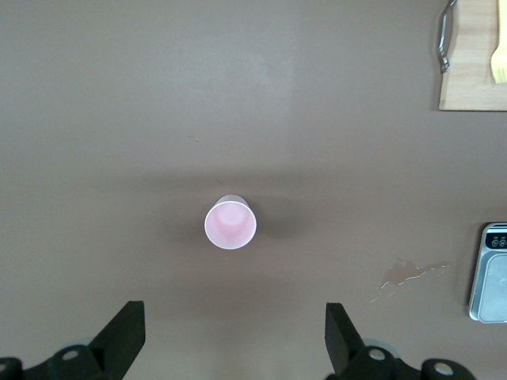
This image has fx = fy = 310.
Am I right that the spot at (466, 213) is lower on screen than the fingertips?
no
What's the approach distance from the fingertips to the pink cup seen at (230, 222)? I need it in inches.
14.7 inches
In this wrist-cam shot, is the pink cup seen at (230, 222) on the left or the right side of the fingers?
left
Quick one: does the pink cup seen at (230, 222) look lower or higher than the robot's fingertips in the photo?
higher
